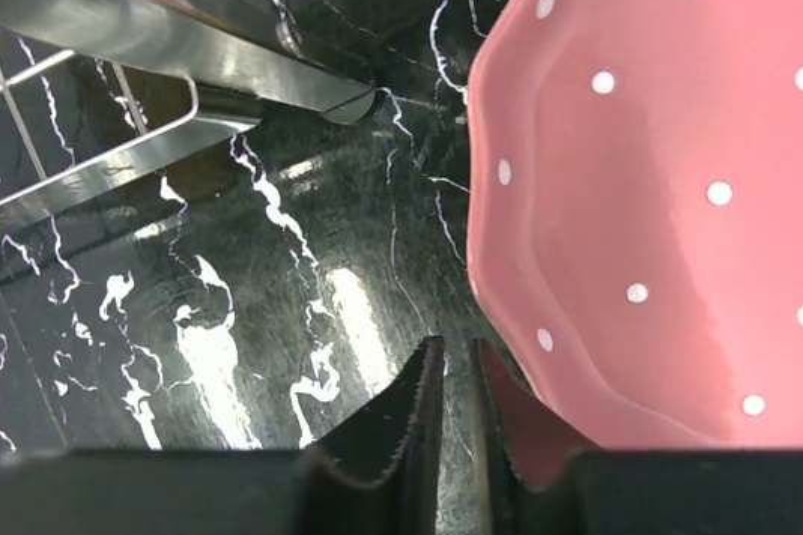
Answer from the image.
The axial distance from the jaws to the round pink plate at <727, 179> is 2 inches.
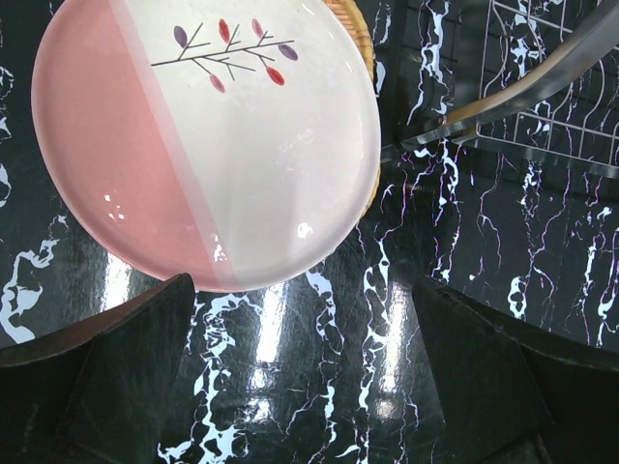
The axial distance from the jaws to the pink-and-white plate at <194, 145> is 4 inches.
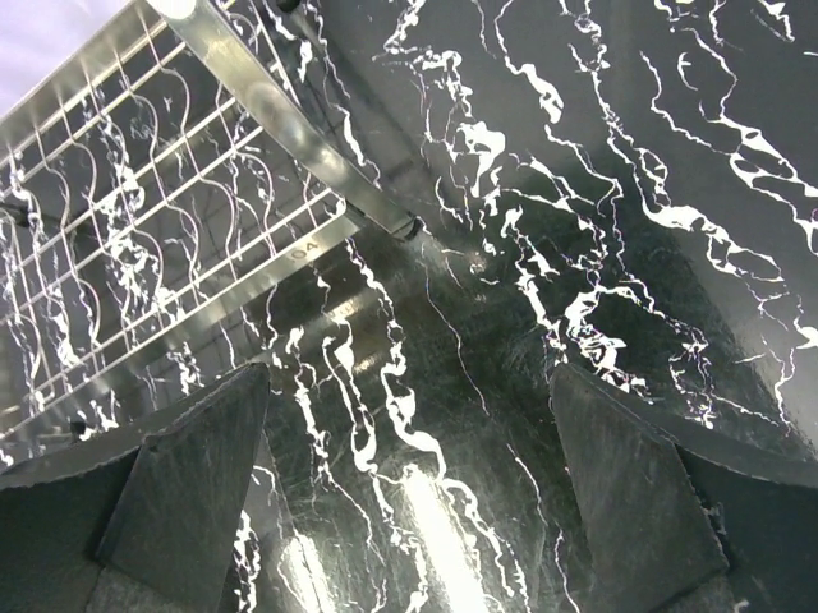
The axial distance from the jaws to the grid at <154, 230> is 11 inches.
